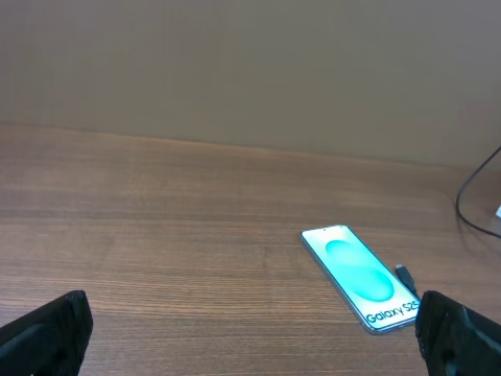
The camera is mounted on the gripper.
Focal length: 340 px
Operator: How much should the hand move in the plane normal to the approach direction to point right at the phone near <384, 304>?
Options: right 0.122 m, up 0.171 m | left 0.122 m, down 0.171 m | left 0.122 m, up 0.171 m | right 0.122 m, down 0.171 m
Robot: right 0.122 m, down 0.171 m
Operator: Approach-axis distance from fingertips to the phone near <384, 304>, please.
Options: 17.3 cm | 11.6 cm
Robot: 17.3 cm
